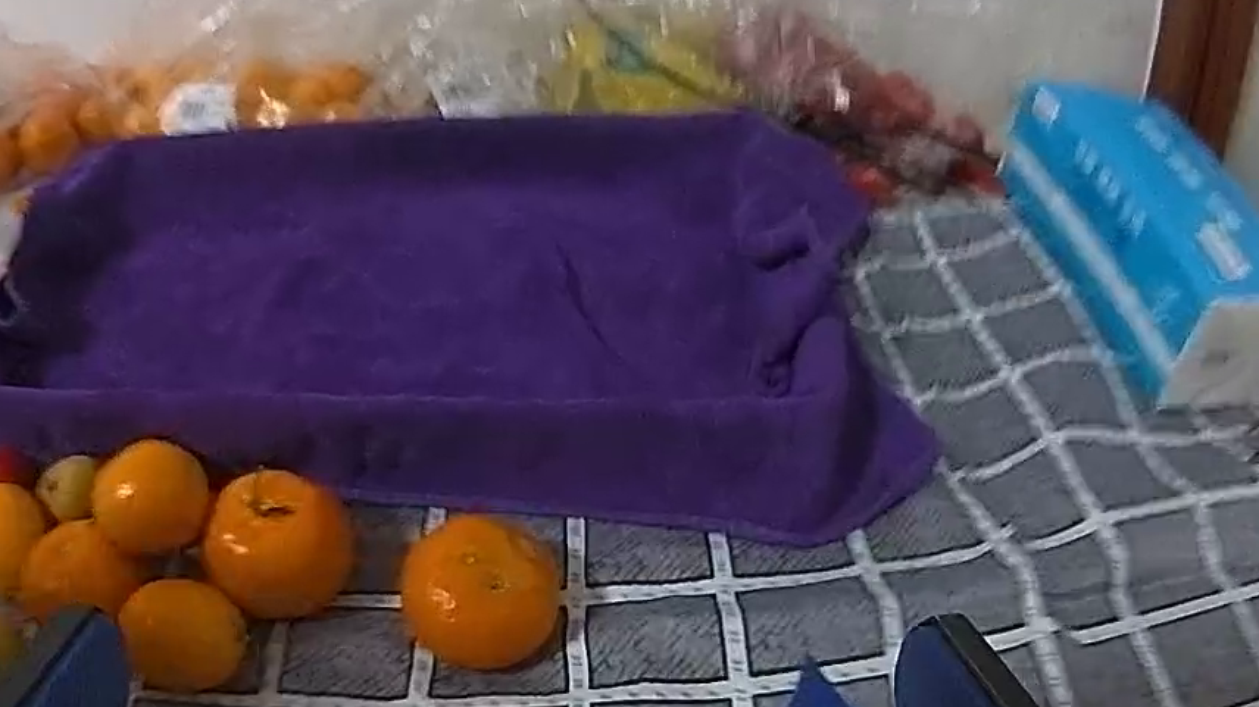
Would nudging the blue tissue pack rightward in the camera's view give it more room from the orange seen at column 277, row 547?
=> yes
Suppose a fan blew on the orange seen at column 277, row 547 from the side that faces away from the centre of the picture. Which way would it get pushed, right or left?
=> right
